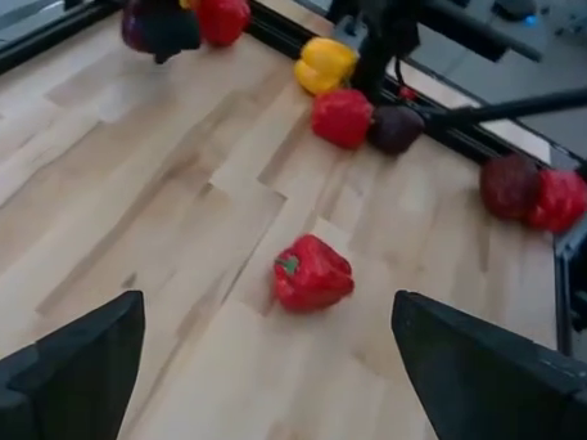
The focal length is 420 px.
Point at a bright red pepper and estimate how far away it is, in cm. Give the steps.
Position in the image: (565, 194)
Edge pixels: (552, 231), (569, 171)
Size in pixels = sqrt((569 - 552)^2 + (231 - 171)^2) = 62 px
Actual size: about 8.6 cm
Distance = focal length * actual size / size in pixels = 420 * 8.6 / 62 = 58.3 cm
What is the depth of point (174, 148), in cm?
49.5
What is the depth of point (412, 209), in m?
0.553
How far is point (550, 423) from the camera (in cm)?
6.0
